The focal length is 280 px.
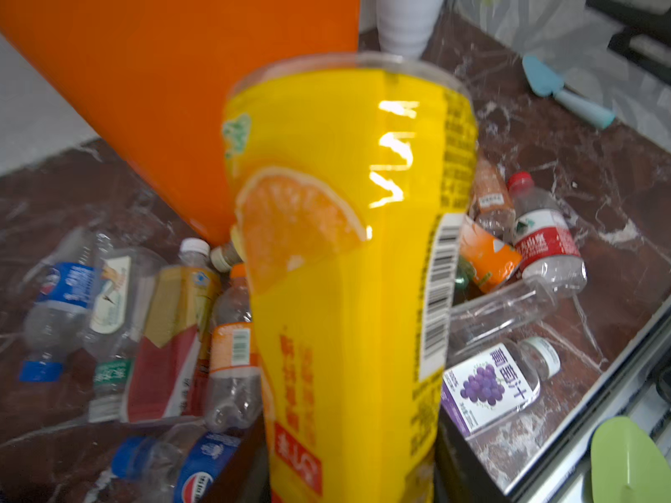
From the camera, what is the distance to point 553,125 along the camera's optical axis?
48.5cm

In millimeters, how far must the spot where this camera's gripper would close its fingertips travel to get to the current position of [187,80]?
236

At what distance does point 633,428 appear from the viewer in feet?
0.911

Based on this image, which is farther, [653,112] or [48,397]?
[653,112]

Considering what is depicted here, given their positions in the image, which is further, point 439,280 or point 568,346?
point 568,346

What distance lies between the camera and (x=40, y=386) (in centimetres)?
33.3

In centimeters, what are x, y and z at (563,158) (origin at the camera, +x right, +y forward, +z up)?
(38.5, 45.0, 14.7)

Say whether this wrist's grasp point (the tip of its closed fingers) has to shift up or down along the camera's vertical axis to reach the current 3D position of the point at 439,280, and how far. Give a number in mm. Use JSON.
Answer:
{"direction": "up", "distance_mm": 45}

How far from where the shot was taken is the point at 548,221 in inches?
12.76

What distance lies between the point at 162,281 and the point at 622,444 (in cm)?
50.7

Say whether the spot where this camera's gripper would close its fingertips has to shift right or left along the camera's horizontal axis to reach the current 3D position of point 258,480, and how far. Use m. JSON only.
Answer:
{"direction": "left", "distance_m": 0.023}

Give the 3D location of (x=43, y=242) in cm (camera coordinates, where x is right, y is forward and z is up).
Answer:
(-40.1, 41.6, 1.1)

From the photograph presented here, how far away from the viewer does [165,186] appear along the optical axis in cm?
27.9

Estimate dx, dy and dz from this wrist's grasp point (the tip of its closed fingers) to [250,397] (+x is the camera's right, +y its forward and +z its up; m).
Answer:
(-0.083, 0.173, -0.076)

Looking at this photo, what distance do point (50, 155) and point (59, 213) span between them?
127 mm

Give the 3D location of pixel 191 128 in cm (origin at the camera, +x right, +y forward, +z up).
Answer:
(-11.9, 24.4, 9.7)

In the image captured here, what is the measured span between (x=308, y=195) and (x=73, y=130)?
25.72 inches

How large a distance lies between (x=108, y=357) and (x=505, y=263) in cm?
42.8

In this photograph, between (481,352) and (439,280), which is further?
(481,352)

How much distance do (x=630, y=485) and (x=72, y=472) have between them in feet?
1.792

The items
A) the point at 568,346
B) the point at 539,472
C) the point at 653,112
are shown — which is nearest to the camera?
the point at 539,472

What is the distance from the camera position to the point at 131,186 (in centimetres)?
45.5

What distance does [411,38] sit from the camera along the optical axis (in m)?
0.523

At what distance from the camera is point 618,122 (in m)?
0.480

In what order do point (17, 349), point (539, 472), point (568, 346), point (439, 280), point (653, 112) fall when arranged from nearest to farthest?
1. point (439, 280)
2. point (539, 472)
3. point (568, 346)
4. point (17, 349)
5. point (653, 112)

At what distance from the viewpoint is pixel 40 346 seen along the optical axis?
1.017 feet

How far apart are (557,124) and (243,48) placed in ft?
1.799
